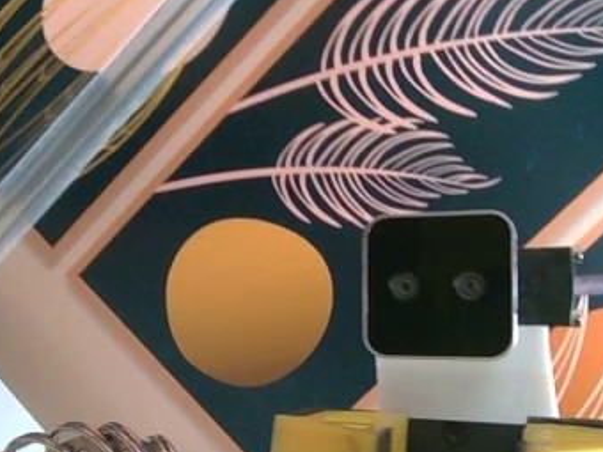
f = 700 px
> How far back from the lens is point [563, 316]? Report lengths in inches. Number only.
8.0
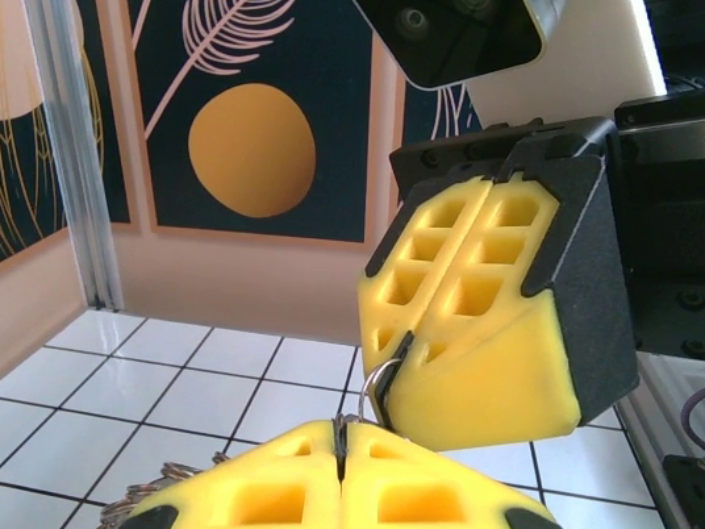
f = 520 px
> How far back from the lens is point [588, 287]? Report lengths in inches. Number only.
4.4
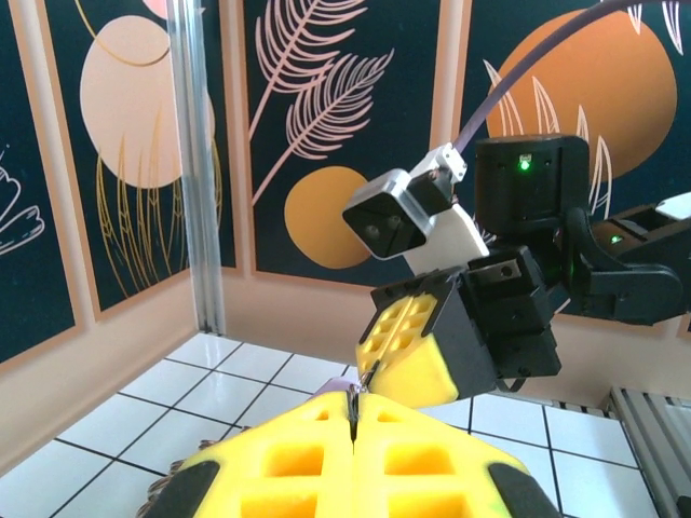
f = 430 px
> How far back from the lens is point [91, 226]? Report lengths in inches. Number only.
23.3
